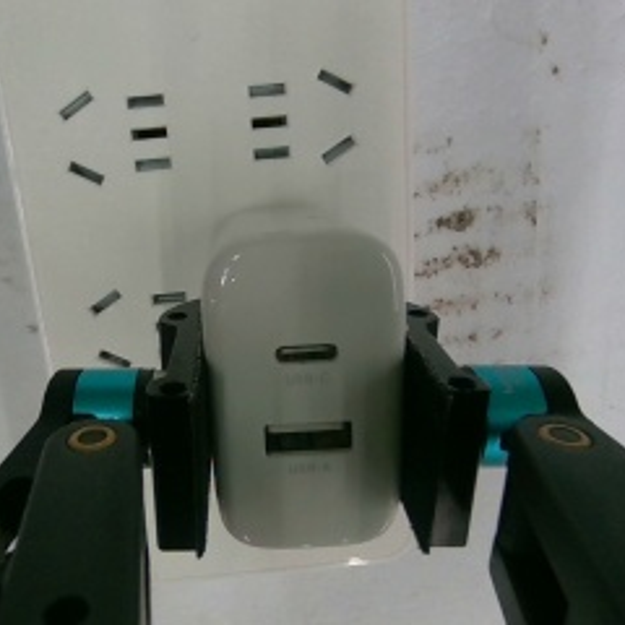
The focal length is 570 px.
The distance from the camera to the white charger at pixel (x=303, y=391) is 84 millimeters.
Based on the photo, the length of the white charger at pixel (x=303, y=391) is estimated at 49 millimeters.
To fit around the white charger at pixel (x=303, y=391), the fingers should spread 28 millimeters.
